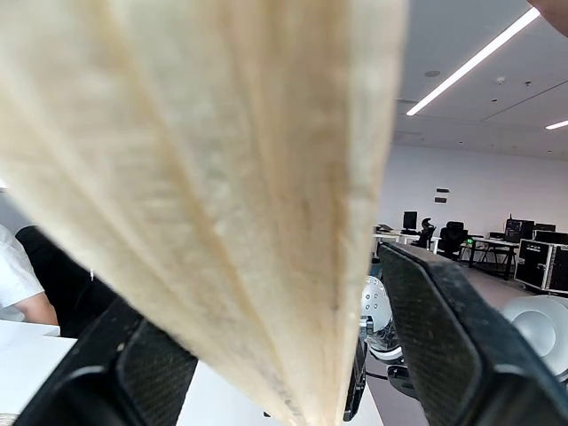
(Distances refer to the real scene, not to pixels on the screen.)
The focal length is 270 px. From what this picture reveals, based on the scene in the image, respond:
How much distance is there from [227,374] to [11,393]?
2.131 feet

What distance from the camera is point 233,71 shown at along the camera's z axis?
78mm

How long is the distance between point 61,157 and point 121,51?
0.040 m

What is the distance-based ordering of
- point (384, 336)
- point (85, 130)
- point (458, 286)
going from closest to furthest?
point (458, 286)
point (85, 130)
point (384, 336)

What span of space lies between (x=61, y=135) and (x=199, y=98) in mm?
45

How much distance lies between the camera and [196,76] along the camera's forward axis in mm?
77

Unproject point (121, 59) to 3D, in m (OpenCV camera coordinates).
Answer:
(-0.055, -0.055, 0.086)

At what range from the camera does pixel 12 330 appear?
0.639 meters

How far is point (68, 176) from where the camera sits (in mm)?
74

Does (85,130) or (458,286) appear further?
(85,130)

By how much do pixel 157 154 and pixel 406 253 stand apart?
0.226 feet

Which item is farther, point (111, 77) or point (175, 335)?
point (111, 77)

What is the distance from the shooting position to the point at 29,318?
0.775 meters

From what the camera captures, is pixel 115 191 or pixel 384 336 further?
pixel 384 336

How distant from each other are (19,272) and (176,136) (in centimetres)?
108.3

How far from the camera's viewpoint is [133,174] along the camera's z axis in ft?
0.208

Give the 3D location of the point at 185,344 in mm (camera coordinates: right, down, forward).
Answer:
(-24, 26, 61)

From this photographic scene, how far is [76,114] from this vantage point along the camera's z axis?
0.275 feet

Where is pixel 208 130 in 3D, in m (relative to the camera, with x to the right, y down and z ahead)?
(-0.022, -0.026, 0.070)

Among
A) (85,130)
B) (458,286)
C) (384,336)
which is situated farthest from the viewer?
(384,336)

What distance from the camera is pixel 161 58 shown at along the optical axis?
83mm

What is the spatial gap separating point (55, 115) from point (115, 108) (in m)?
0.027

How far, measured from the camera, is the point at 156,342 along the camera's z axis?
0.057m
